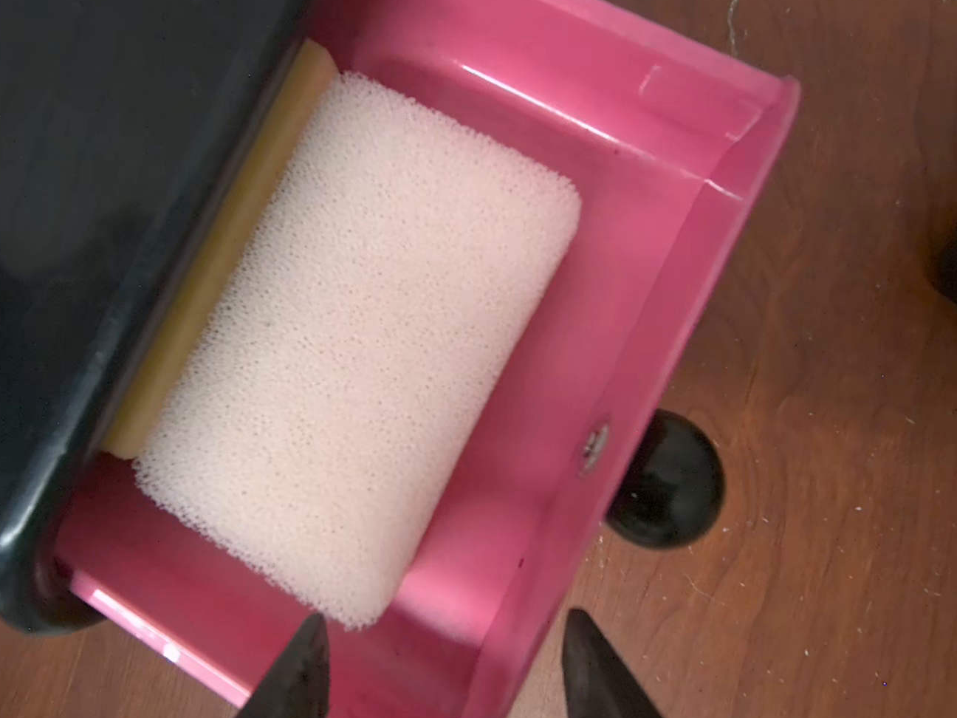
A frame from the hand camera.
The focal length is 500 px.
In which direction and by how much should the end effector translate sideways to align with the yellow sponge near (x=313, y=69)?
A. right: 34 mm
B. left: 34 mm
B
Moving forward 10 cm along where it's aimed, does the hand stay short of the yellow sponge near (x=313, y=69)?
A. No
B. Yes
A
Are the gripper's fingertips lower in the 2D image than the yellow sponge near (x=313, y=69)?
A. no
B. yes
B
